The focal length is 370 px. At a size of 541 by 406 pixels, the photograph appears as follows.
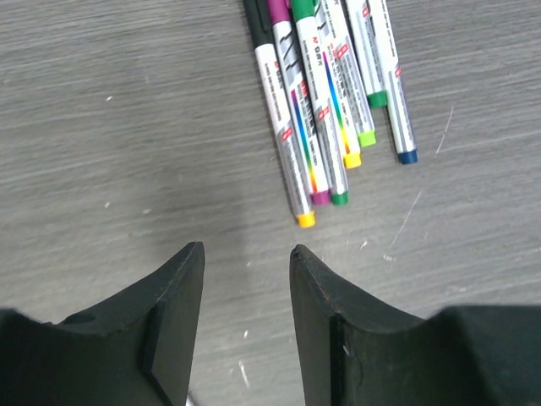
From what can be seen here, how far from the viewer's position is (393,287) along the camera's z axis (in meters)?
0.221

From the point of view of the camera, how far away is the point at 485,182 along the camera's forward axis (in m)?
0.224

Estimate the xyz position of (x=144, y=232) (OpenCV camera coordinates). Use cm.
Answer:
(-7.0, 1.6, 19.9)

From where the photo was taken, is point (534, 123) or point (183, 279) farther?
point (534, 123)

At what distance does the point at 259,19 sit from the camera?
190 mm

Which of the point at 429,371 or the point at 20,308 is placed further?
the point at 20,308

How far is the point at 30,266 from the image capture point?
7.55 inches

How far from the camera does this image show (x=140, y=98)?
0.193 metres

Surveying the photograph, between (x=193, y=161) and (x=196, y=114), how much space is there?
0.026 metres

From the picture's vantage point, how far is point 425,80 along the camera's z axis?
214mm

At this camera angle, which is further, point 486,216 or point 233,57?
point 486,216

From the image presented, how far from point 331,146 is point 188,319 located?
124 mm

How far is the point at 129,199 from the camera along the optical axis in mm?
197

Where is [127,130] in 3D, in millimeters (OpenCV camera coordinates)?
(-77, -39, 194)

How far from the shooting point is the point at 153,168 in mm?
197

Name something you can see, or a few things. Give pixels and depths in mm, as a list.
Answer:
- capped pens [320,110]: 194 mm

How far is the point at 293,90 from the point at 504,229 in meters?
0.154

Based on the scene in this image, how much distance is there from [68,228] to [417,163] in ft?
0.657
